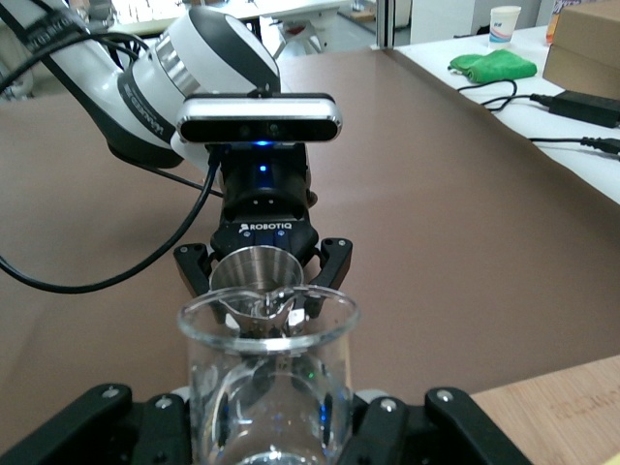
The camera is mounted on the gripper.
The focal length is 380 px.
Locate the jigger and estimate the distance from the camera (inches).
<257, 276>, 7.9 inches

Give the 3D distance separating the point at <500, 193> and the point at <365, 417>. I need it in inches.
approximately 17.9 inches

